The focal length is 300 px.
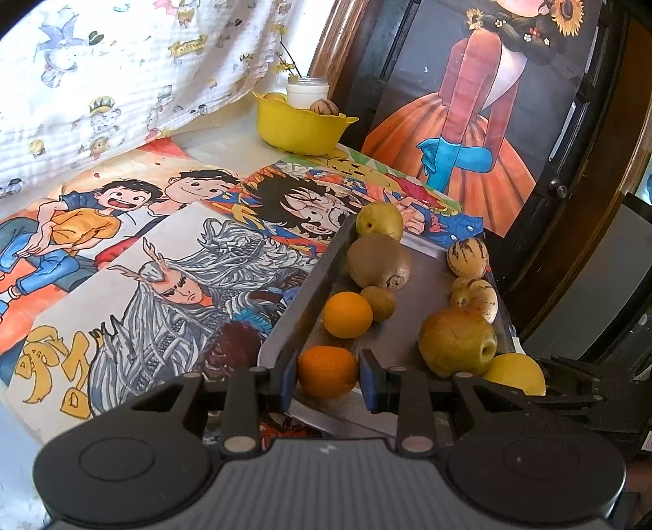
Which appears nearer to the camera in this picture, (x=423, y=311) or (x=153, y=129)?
(x=423, y=311)

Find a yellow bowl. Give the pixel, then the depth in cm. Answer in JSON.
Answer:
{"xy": [299, 126], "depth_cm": 47.9}

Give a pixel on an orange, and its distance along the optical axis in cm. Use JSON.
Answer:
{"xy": [327, 371], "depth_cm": 13.3}

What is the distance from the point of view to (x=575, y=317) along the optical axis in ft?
2.078

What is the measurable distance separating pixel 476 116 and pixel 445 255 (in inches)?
26.63

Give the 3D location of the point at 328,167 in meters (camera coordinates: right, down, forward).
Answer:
(0.000, -0.223, 0.557)

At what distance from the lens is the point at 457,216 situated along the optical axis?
46.7cm

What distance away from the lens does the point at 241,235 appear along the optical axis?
26.5 cm

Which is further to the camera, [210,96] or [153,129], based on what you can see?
[210,96]

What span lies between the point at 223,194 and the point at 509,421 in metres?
0.341

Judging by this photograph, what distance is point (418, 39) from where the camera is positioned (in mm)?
644

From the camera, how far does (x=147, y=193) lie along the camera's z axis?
0.919ft

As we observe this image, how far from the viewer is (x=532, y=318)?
823mm

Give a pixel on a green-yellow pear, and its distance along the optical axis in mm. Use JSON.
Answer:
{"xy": [457, 340], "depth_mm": 178}

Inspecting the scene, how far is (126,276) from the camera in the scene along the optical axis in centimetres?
17.7

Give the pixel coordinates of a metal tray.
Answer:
[412, 338]

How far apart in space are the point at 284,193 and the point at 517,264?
3.222 feet

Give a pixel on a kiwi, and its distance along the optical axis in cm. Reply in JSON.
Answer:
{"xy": [377, 262], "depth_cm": 24.4}

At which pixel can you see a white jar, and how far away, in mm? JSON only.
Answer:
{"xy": [306, 87], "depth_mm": 464}

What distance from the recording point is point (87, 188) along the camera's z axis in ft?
0.788

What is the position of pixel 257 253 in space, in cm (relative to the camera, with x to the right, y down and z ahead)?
(-6.1, -2.4, 25.3)

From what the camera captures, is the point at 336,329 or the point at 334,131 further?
the point at 334,131

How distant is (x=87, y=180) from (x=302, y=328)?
0.975 feet
